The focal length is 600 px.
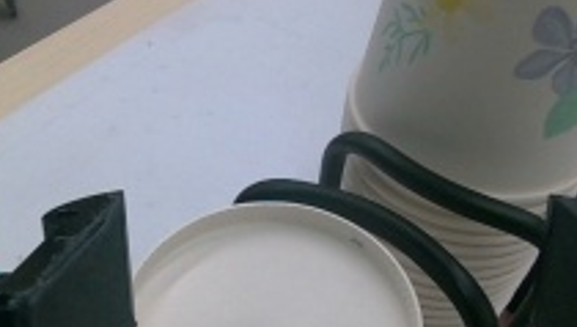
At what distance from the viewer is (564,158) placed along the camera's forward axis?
0.15 m

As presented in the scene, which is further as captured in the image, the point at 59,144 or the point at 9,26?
the point at 9,26

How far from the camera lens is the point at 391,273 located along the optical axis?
0.389ft

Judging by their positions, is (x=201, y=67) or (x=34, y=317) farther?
(x=201, y=67)

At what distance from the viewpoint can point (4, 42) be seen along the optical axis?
5.027 feet

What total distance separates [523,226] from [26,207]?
0.25m

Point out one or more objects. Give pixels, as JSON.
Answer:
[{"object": "holder wire", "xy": [465, 309]}]

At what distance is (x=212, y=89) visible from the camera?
375 mm

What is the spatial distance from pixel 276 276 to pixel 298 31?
12.86 inches

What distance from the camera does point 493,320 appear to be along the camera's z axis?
0.10 metres

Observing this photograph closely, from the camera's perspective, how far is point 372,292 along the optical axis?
116 mm

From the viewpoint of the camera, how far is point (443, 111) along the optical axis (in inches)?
5.50

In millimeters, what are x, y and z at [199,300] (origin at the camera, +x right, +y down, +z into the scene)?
(-16, 25, 108)

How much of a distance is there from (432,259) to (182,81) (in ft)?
0.93

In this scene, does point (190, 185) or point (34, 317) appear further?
point (190, 185)

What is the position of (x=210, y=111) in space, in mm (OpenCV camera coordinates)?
(-47, -30, 359)

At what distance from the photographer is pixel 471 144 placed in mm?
141

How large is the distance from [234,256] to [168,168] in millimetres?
209
